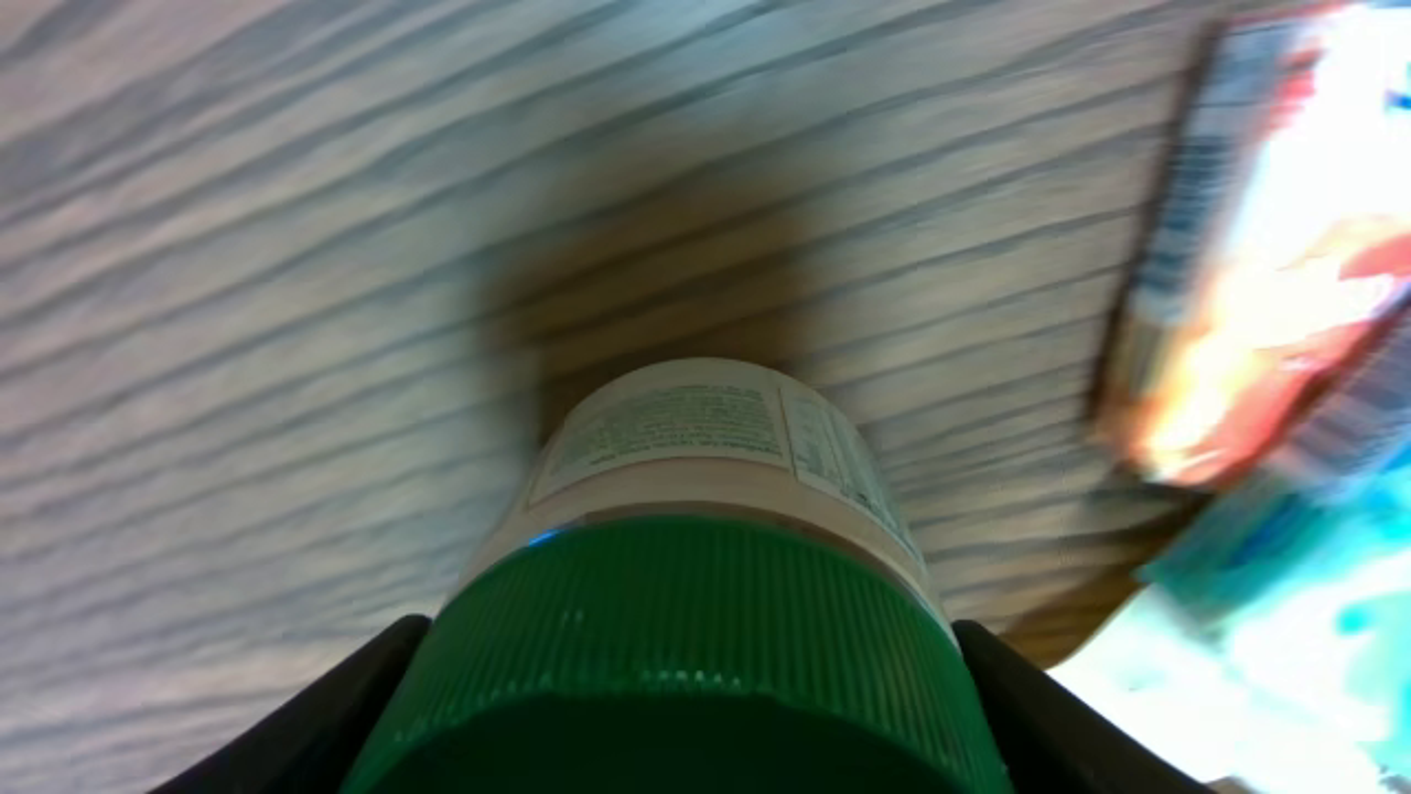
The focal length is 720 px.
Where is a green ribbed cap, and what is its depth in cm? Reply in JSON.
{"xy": [677, 651], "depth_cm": 5.9}
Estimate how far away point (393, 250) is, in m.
0.123
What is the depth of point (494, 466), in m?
0.137
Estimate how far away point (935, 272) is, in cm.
12.8
